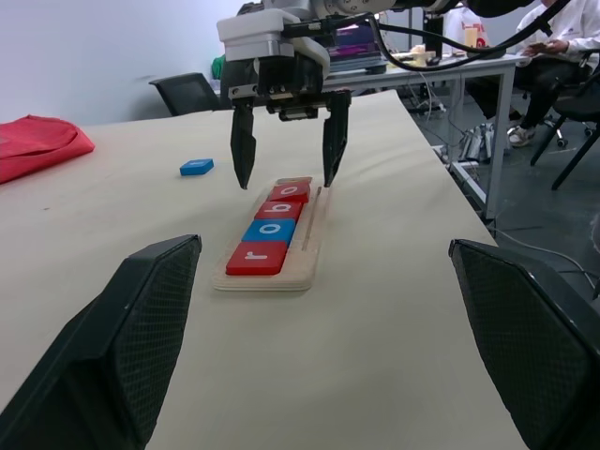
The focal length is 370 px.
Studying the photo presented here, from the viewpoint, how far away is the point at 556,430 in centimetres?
6.2

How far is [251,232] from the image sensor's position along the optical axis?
0.877ft

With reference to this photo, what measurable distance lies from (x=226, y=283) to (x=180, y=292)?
0.148 m

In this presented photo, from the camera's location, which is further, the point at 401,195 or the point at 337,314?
the point at 401,195

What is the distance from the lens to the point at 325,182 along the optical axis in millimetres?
324

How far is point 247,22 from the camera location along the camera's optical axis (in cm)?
24.6

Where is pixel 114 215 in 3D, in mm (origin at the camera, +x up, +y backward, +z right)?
(10, -371, -189)

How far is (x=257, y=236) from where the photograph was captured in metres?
0.260

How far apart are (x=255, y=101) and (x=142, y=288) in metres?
0.264

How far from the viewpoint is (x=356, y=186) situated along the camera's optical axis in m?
0.354

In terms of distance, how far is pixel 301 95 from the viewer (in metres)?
0.305

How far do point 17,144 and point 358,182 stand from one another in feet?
1.891

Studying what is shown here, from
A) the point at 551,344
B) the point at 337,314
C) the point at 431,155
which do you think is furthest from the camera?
the point at 431,155

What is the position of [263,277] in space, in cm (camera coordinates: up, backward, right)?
(-3.2, -22.3, -2.3)

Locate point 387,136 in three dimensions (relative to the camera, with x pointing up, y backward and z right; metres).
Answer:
(0.118, -0.492, 0.115)

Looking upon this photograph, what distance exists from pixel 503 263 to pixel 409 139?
0.423m

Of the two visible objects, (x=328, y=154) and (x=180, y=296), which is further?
(x=328, y=154)

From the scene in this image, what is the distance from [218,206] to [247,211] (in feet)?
0.107

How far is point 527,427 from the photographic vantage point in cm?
6.9

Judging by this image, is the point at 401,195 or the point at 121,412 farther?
the point at 401,195

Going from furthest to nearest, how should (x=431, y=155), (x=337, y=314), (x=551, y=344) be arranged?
(x=431, y=155), (x=337, y=314), (x=551, y=344)

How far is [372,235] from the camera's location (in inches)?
10.58

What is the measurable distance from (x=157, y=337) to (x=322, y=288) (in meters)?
0.157
